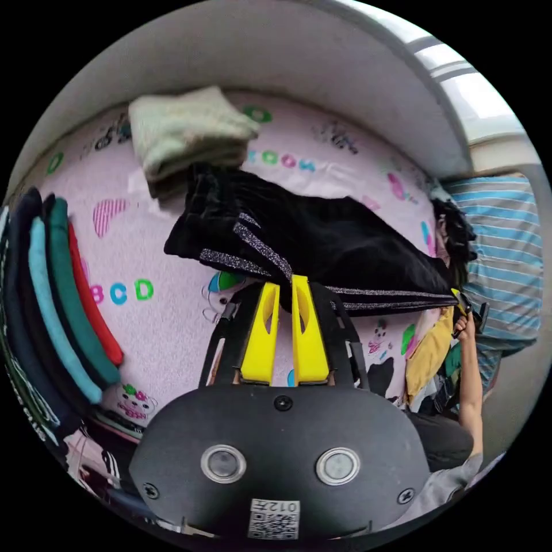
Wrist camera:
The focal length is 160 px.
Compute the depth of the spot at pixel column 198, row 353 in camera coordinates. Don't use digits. Three hundred twenty-four millimetres.
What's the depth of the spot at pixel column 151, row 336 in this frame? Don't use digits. Two hundred eighty-six millimetres.
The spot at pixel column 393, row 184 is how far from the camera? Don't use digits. Six hundred eleven millimetres.
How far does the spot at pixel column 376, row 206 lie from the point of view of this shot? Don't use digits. Five hundred thirty-eight millimetres.
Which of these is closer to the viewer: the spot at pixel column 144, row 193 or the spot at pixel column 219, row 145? The spot at pixel column 219, row 145.
